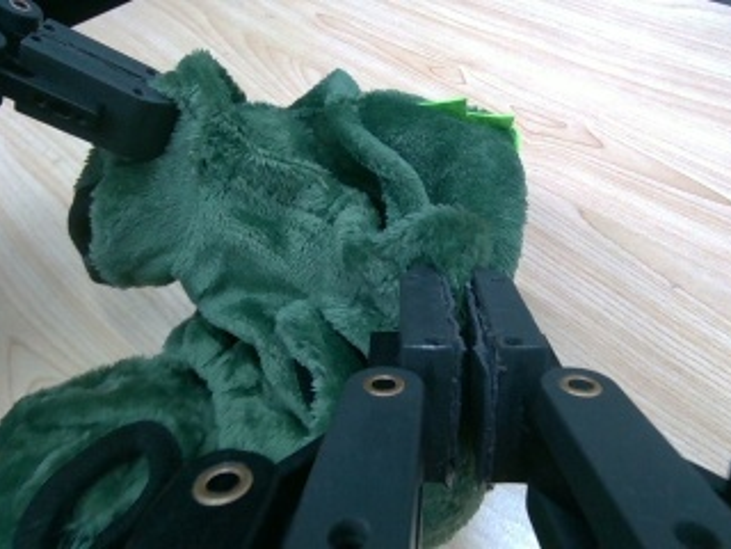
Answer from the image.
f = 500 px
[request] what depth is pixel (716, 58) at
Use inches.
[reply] It's roughly 11.7 in from the lens.
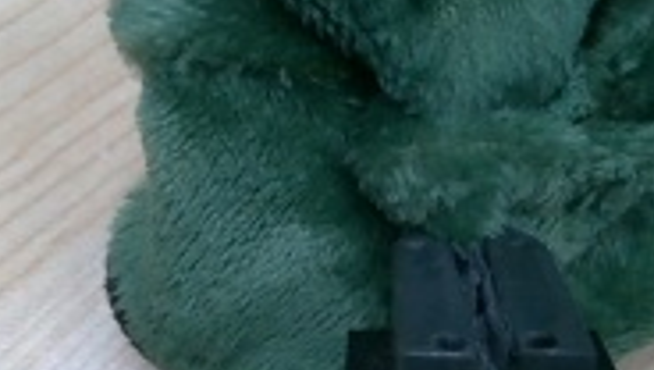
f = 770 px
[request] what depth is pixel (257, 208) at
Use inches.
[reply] It's roughly 3.7 in from the lens.
